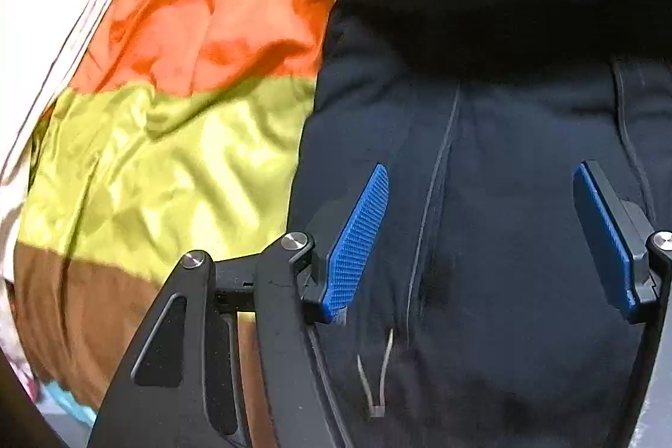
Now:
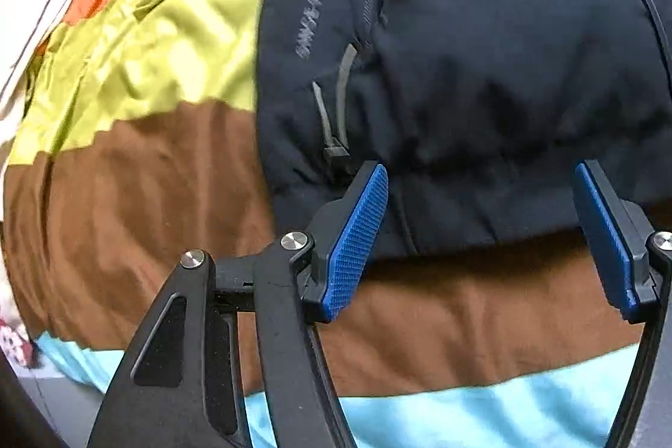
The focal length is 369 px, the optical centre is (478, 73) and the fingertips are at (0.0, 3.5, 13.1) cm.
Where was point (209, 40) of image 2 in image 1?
[231, 216]
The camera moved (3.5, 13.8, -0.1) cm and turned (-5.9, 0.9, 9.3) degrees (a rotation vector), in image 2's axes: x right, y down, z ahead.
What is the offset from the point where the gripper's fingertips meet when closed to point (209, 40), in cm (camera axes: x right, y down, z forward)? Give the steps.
Match in image 1: (231, 216)
Lens distortion: too large to triangulate
Depth by eye ~ 23.1 cm
Right of the camera ~ -20.9 cm
Down from the camera ~ -2.6 cm
Offset = (right, down, depth) - fingertips = (-20.9, -2.6, 23.1) - (0.0, 3.5, 13.1) = (-20.9, -6.1, 10.0) cm
Would closing now pinch that exact spot? no
